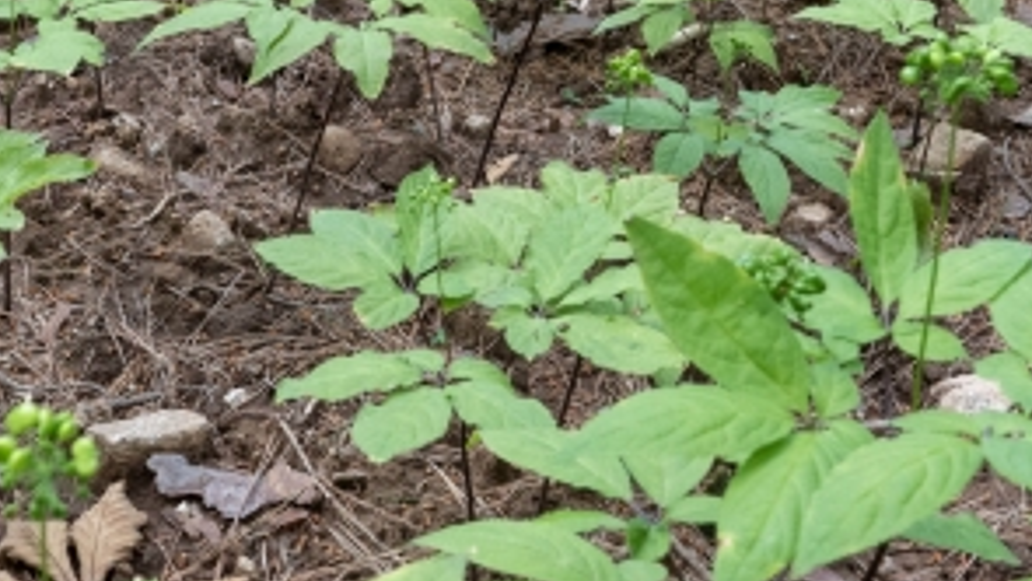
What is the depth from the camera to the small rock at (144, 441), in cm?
192.2
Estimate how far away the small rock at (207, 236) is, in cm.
234.2
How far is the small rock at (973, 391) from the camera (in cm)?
210.2
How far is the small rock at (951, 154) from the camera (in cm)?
256.8
